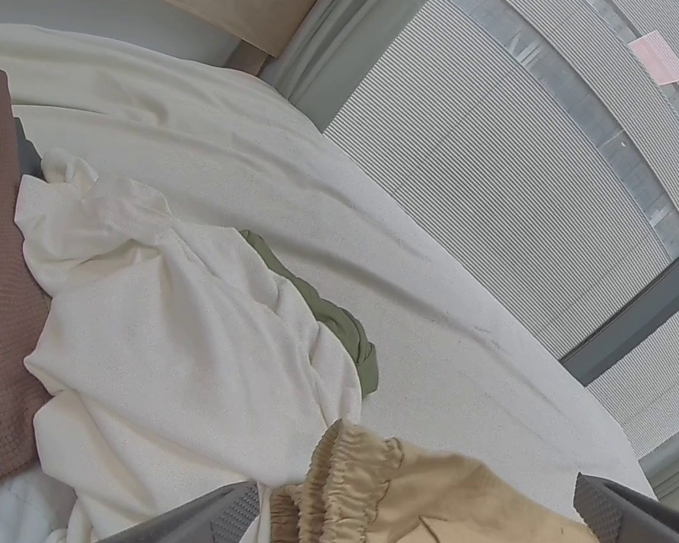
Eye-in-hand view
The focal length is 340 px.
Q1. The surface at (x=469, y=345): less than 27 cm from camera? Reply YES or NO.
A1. NO.

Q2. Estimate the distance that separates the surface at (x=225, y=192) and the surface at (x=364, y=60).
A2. 80.8 cm.

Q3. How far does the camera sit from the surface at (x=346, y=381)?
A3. 21.7 cm.

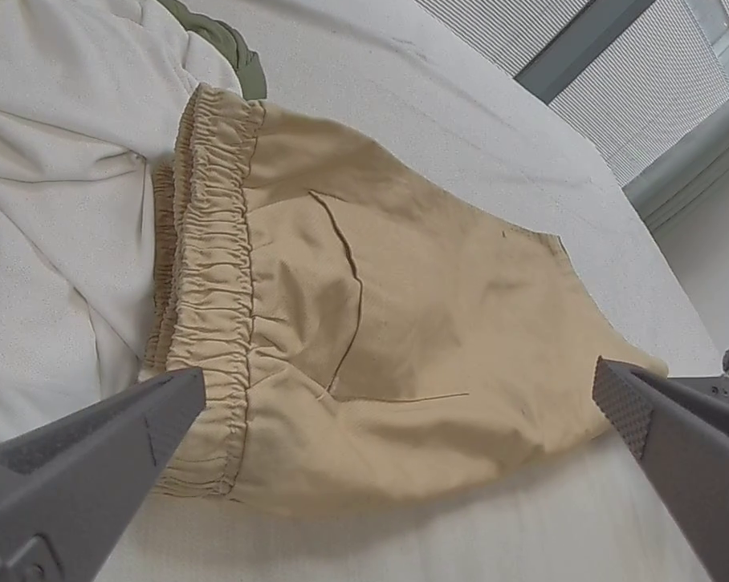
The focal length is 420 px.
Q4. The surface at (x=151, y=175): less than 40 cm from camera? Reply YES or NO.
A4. YES.

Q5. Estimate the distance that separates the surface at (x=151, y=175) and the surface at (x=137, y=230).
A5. 2.9 cm.

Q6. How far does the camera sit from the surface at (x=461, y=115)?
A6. 56.1 cm.

